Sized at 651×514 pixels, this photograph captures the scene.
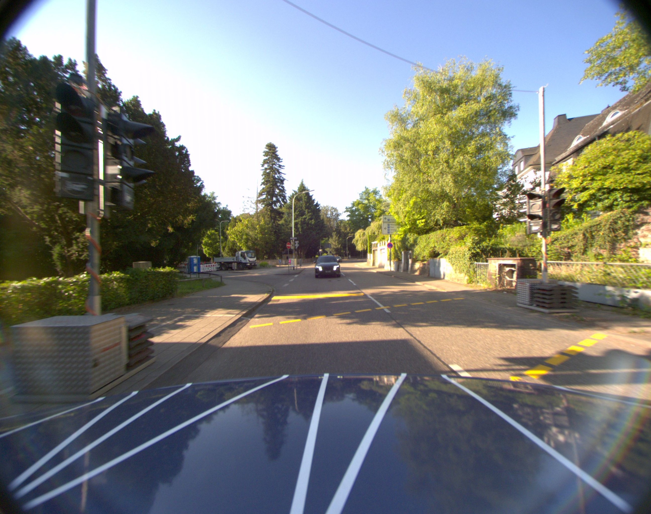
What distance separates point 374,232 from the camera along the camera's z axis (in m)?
35.0

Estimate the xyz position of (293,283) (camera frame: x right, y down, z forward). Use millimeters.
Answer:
(-2176, 1553, 14928)

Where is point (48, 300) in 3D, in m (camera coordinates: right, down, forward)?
(-5.68, 0.82, 4.67)

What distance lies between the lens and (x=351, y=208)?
58.9 meters

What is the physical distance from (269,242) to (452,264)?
44746 millimetres

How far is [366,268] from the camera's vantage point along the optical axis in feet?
96.6

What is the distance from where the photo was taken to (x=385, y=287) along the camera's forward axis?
39.8ft

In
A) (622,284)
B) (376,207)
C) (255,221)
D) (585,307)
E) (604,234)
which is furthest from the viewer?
(376,207)

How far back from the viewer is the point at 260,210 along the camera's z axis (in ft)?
165

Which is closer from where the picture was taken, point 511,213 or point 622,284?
point 622,284

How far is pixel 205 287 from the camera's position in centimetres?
1190

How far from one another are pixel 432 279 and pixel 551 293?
29.8ft

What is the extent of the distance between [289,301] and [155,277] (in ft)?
14.9

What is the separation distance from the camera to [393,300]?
851cm

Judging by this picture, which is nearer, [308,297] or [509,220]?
[308,297]

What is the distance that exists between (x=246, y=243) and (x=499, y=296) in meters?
44.5

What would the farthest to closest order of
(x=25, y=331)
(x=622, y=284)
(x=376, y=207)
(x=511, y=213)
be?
(x=376, y=207) → (x=511, y=213) → (x=622, y=284) → (x=25, y=331)

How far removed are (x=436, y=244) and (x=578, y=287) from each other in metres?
8.14

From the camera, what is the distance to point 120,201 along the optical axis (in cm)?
281

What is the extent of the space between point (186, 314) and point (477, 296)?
1033 centimetres

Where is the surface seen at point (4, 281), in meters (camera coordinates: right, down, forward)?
(-32.91, 2.28, 23.31)

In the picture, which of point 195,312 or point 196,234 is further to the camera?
point 196,234

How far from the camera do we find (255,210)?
51091 mm
